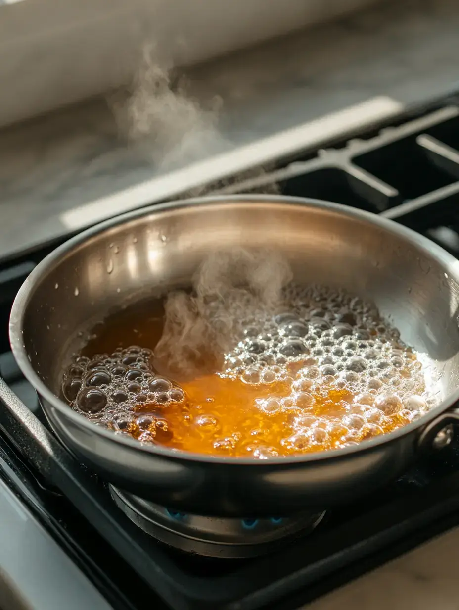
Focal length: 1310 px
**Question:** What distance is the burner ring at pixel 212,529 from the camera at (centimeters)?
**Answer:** 68.8 cm

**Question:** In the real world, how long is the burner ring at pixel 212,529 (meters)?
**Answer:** 0.103 m

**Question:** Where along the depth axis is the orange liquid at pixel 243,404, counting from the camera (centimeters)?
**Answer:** 75.4 cm

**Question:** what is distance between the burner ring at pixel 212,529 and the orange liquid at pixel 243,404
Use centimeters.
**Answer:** 9.1 cm

